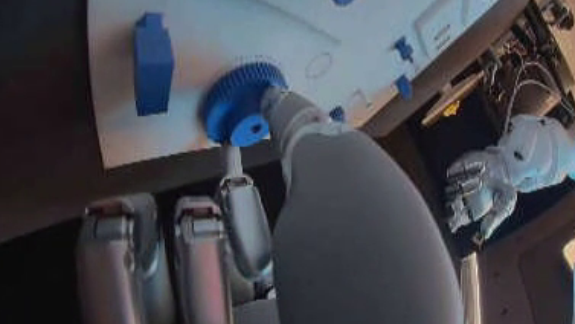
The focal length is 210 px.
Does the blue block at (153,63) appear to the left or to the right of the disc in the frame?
left
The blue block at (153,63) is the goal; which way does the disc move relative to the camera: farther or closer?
closer
